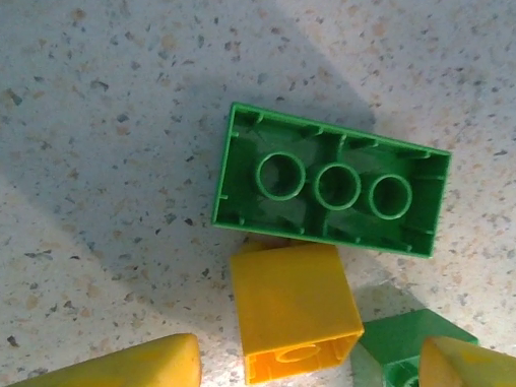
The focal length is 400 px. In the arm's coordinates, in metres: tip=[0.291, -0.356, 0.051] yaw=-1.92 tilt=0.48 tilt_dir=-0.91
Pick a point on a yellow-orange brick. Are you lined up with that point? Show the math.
Yellow-orange brick: at (291, 310)
Spot straight below the gripper: (299, 342)
Gap right in the picture: about -0.001 m
Gap up in the picture: about 0.007 m
Picture right, in the arm's axes = (cos(yaw), sin(yaw)) = (cos(-1.92), sin(-1.92)) = (-0.342, -0.940)
Picture up, in the arm's axes = (-sin(yaw), cos(yaw)) = (0.940, -0.342)
Move = gap right * picture right + gap up * picture up = -0.001 * (-0.342, -0.940) + 0.007 * (0.940, -0.342) = (0.007, -0.001) m
New position = tip + move = (0.291, -0.356) + (0.007, -0.001) = (0.298, -0.357) m
Length of the move = sqrt(0.007^2 + (-0.001)^2) = 0.007 m
Lined up (within 0.02 m)? 0.007 < 0.02, so yes
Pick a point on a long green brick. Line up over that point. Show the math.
Long green brick: at (330, 193)
Spot straight below the gripper: (299, 342)
Gap right in the picture: about 0.013 m
Gap up in the picture: about 0.038 m
Picture right, in the arm's axes = (cos(yaw), sin(yaw)) = (cos(-1.92), sin(-1.92)) = (-0.342, -0.940)
Picture up, in the arm's axes = (-sin(yaw), cos(yaw)) = (0.940, -0.342)
Move = gap right * picture right + gap up * picture up = 0.013 * (-0.342, -0.940) + 0.038 * (0.940, -0.342) = (0.031, -0.025) m
New position = tip + move = (0.291, -0.356) + (0.031, -0.025) = (0.322, -0.381) m
Length of the move = sqrt(0.031^2 + (-0.025)^2) = 0.040 m
Already lined up (within 0.02 m)? 0.040 >= 0.02, so no
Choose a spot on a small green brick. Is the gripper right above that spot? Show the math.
Small green brick: at (400, 369)
Spot straight below the gripper: (299, 342)
Gap right in the picture: about 0.029 m
Gap up in the picture: about -0.012 m
Picture right, in the arm's axes = (cos(yaw), sin(yaw)) = (cos(-1.92), sin(-1.92)) = (-0.342, -0.940)
Picture up, in the arm's axes = (-sin(yaw), cos(yaw)) = (0.940, -0.342)
Move = gap right * picture right + gap up * picture up = 0.029 * (-0.342, -0.940) + (-0.012) * (0.940, -0.342) = (-0.021, -0.023) m
New position = tip + move = (0.291, -0.356) + (-0.021, -0.023) = (0.270, -0.379) m
Length of the move = sqrt((-0.021)^2 + (-0.023)^2) = 0.031 m
Lined up (within 0.02 m)? 0.031 >= 0.02, so no
